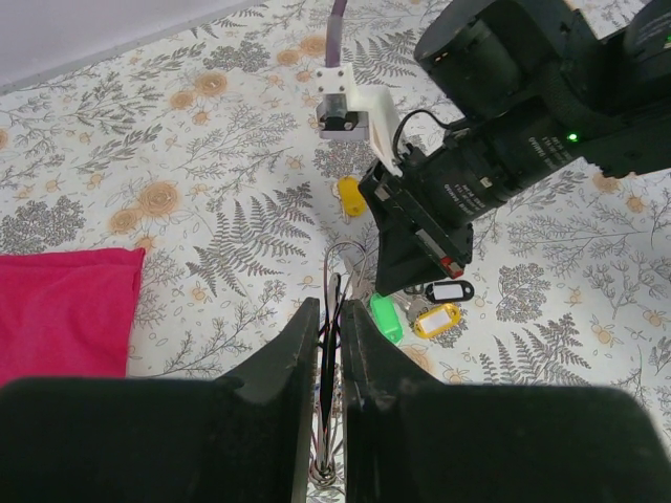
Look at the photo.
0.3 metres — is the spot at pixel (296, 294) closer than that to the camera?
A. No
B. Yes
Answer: A
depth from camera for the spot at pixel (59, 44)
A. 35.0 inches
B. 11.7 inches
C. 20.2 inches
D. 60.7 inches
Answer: C
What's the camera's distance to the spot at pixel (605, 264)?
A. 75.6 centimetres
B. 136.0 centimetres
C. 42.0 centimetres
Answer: C
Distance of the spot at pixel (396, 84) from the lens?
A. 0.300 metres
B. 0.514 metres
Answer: B
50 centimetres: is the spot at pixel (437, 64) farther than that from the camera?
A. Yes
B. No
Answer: B
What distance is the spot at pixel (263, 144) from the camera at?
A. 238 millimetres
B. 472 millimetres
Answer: B
